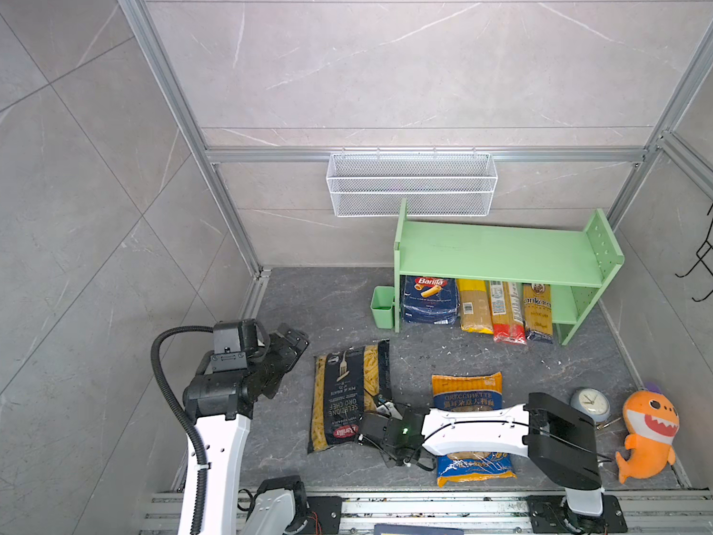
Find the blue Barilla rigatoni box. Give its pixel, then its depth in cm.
(432, 299), 90.0 cm
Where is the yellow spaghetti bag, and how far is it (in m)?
(474, 295), 0.955 m
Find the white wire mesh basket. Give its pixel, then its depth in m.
(436, 188), 0.900 m
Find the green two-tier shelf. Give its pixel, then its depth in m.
(562, 258), 0.921 m
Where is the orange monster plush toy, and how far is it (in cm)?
(651, 418), 80.1 cm
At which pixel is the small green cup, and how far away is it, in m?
(382, 303), 1.090 m
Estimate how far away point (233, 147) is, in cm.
92.3
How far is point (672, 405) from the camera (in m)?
0.83
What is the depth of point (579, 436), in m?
0.49
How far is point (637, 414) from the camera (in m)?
0.82
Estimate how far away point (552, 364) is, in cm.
99.5
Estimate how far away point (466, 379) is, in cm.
93.2
